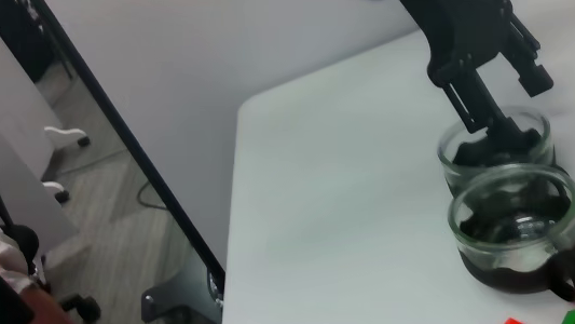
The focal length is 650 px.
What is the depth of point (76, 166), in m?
2.775
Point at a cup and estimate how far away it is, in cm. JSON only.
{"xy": [516, 224], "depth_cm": 40.6}
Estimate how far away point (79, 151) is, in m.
2.895
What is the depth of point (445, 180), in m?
0.507
